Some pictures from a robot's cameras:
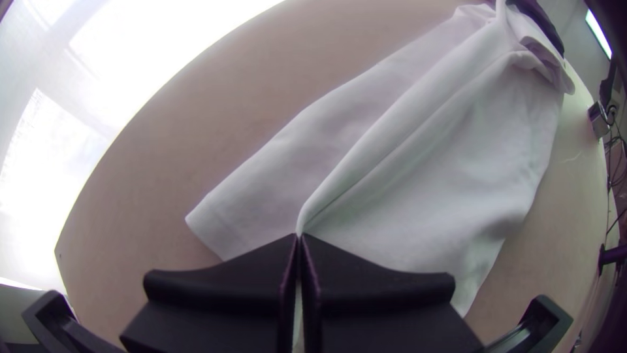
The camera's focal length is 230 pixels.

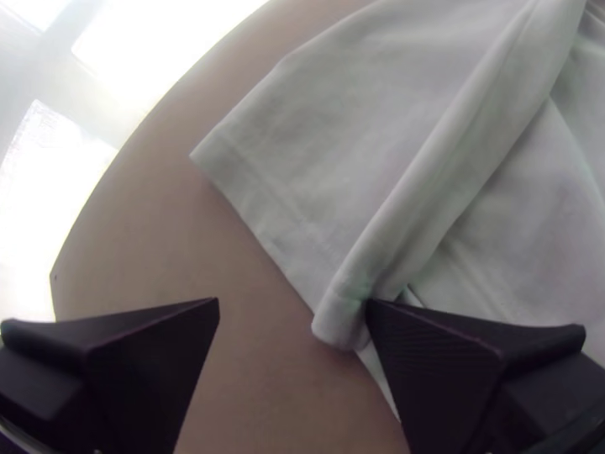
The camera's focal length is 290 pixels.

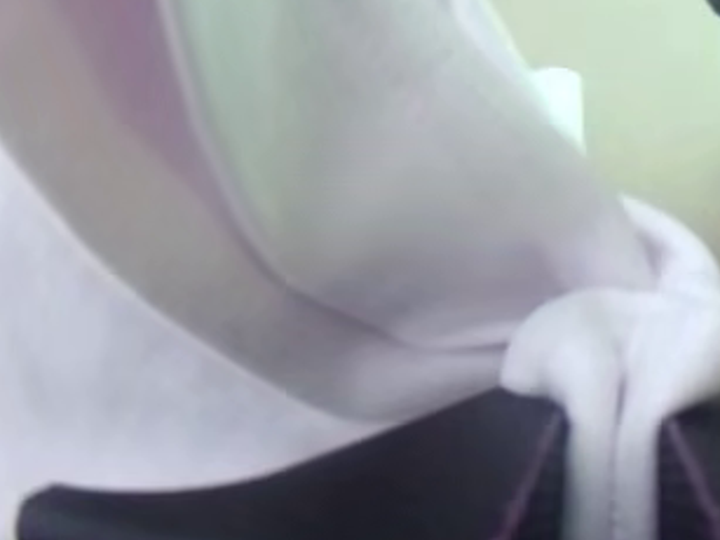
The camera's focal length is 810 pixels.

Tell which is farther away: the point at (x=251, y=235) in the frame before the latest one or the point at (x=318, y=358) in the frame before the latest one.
point at (x=251, y=235) in the frame before the latest one
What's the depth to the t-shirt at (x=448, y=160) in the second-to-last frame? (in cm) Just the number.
10.6
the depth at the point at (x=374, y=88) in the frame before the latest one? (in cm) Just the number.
14.1
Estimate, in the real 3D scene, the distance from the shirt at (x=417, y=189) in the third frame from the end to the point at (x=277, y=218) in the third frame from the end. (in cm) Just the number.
10.2
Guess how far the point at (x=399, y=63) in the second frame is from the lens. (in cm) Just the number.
14.0
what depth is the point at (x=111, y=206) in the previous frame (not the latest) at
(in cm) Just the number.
20.2
